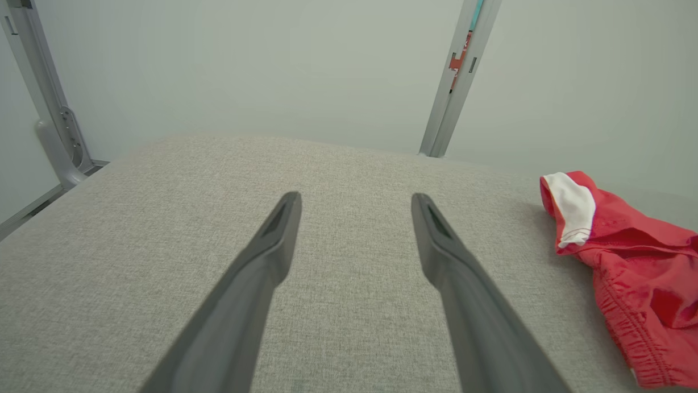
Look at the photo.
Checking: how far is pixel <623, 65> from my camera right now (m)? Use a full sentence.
Seen from the camera, pixel <623, 65> lies at a depth of 0.630m.

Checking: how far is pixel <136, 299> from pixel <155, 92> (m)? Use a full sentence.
Going straight from pixel <136, 299> to pixel <155, 92> covers 0.712m.

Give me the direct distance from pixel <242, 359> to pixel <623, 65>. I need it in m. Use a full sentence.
The straight-line distance between pixel <242, 359> and pixel <623, 65> is 0.960m.

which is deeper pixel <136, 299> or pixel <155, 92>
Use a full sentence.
Between pixel <136, 299> and pixel <155, 92>, the object deeper in the scene is pixel <155, 92>.

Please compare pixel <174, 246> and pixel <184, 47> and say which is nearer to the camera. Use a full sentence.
Between pixel <174, 246> and pixel <184, 47>, the one more in the foreground is pixel <174, 246>.

